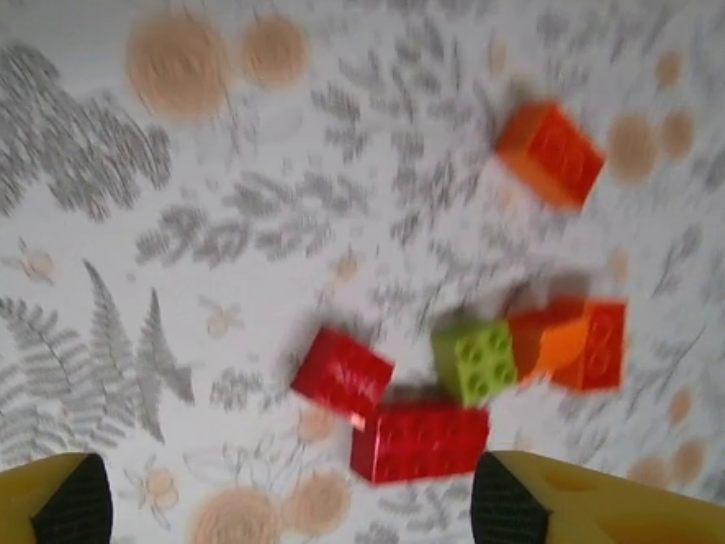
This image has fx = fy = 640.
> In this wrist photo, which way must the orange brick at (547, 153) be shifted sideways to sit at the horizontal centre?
left
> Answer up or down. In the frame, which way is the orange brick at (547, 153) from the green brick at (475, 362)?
up
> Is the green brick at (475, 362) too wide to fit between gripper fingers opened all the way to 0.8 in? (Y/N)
Y
